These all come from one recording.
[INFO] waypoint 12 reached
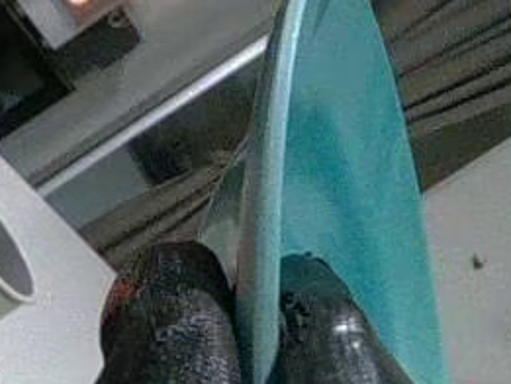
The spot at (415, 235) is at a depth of 0.24m.
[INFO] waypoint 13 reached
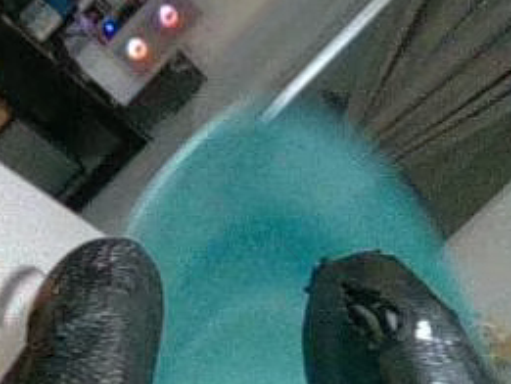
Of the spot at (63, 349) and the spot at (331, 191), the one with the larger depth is the spot at (331, 191).
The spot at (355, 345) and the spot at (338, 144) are 0.13m apart.
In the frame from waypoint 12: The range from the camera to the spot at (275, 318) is 0.07m.
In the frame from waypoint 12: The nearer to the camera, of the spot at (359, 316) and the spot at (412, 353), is the spot at (359, 316).
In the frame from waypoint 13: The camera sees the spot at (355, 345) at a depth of 0.08m.
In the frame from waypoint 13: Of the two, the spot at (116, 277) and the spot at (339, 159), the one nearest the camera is the spot at (116, 277).
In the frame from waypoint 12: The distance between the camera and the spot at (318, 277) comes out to 0.08m.
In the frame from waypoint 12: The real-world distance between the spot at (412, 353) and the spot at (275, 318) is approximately 0.18m.
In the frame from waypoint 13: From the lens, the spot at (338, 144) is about 0.20m away.
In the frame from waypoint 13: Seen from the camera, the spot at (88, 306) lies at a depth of 0.08m.
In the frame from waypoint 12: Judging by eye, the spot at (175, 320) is 0.07m from the camera.
